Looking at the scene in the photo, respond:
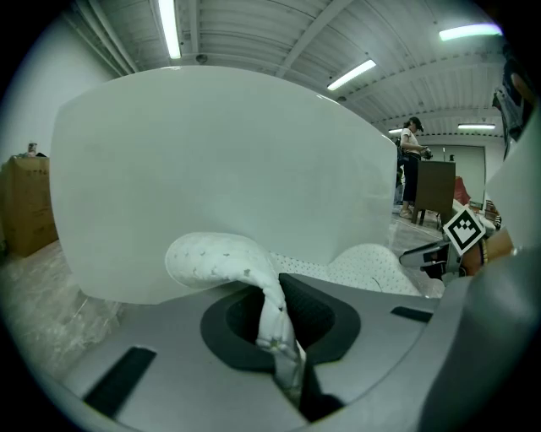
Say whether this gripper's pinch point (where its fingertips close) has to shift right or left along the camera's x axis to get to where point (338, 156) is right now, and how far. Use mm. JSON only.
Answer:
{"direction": "right", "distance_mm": 185}

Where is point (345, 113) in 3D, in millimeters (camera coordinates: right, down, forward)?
(229, -320, 307)

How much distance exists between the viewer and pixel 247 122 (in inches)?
9.67

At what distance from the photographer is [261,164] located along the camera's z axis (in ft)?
0.916

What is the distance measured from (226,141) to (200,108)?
10.1 cm

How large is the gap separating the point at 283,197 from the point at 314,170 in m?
0.112

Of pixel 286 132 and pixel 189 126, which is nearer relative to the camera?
pixel 189 126

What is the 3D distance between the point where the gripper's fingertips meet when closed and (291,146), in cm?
28.3

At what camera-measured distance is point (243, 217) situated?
0.298 metres

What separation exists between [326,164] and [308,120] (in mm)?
129

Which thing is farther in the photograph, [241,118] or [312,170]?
[312,170]

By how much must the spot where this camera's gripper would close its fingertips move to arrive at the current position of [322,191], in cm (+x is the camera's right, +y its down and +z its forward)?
(13.3, -11.8, 23.6)

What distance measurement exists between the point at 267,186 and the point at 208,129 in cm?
18.5

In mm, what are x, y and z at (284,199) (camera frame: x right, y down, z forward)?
(29, -38, 315)

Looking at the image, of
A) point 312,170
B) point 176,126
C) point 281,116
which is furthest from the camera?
point 312,170

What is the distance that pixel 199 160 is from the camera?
23.9 centimetres

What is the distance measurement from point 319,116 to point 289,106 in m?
0.090

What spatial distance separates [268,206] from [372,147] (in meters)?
0.466

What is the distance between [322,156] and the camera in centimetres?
31.4

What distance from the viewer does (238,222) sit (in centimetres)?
29.8

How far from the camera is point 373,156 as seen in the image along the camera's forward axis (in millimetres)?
394

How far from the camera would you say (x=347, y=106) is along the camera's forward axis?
2.705 meters

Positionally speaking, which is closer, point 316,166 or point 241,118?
point 241,118

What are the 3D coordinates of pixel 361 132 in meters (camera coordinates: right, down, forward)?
(0.308, -0.285, 0.345)

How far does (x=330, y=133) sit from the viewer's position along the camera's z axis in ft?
0.997

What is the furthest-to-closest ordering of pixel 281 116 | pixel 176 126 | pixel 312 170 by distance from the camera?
pixel 312 170 > pixel 281 116 > pixel 176 126
